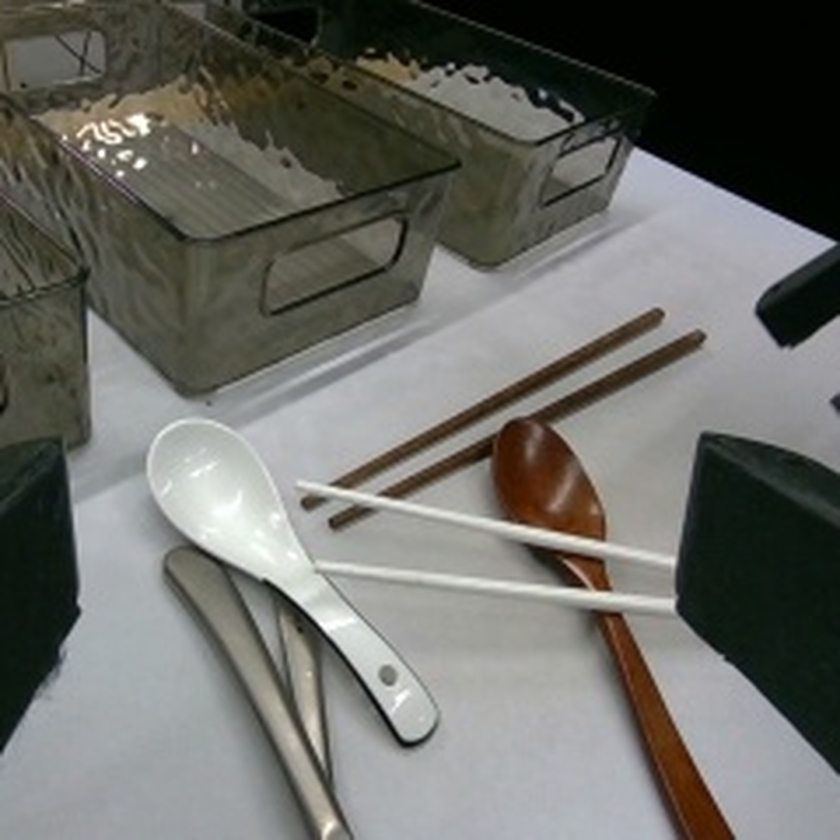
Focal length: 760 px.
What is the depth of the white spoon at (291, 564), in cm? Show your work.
Physical size ≈ 13.1 cm
Edges: (161, 434), (435, 708)
Size in pixels = √((435 − 161)² + (708 − 434)²) = 387 px
Depth = focal length × physical size / size in pixels = 760 × 13.1 / 387 = 25.7 cm
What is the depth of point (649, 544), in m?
0.298
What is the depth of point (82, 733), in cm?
21.5
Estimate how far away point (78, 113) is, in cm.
48.5
